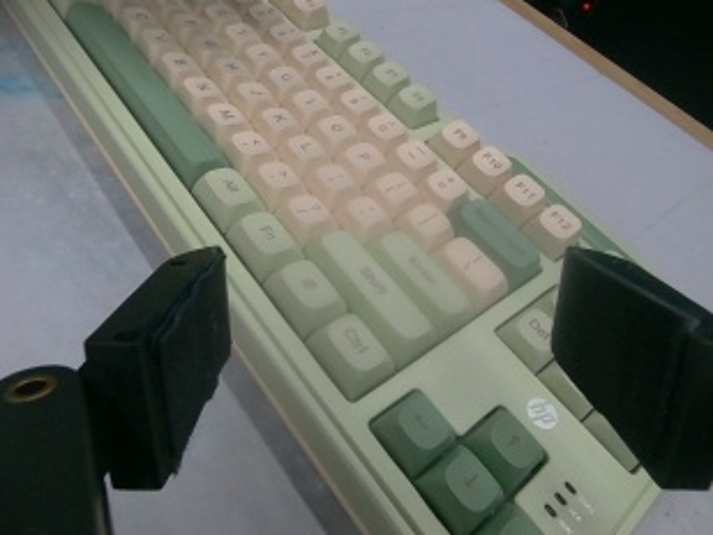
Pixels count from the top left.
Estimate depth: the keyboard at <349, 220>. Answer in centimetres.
17.8 centimetres
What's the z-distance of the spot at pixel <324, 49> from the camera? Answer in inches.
9.8 inches
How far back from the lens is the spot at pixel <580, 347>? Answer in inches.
3.7 inches
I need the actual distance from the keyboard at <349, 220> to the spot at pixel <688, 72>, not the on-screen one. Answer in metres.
1.737 metres
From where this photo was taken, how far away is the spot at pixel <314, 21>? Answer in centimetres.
25.8 centimetres
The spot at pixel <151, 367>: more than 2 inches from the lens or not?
Yep
